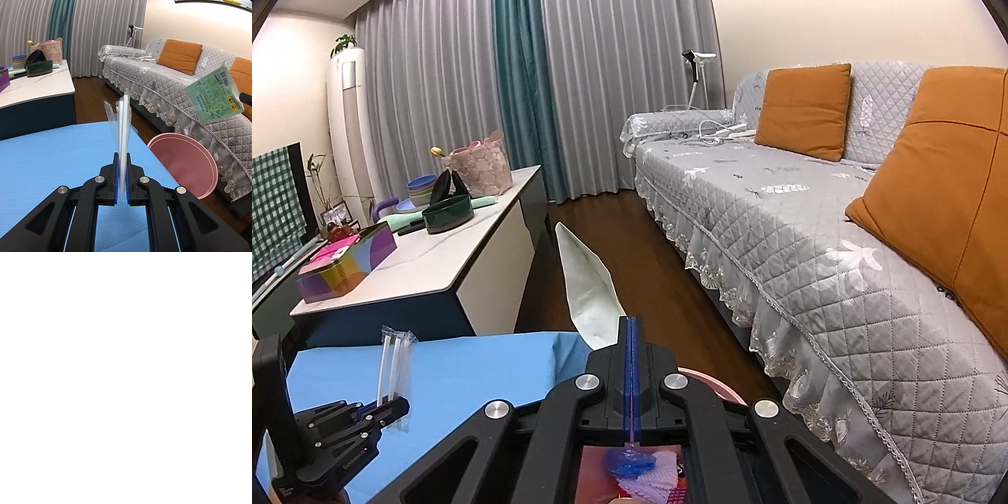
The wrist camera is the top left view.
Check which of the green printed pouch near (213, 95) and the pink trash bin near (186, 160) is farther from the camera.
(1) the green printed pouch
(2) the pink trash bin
(2)
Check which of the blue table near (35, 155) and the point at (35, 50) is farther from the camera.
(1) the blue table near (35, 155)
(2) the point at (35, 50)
(2)
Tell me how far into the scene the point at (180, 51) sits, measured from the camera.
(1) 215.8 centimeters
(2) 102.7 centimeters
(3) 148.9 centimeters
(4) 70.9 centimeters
(2)
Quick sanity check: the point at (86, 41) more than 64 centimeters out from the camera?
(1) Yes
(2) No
(1)
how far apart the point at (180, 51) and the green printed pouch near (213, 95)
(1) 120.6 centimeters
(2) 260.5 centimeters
(1)
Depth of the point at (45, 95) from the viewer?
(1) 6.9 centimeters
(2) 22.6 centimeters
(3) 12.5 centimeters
(2)
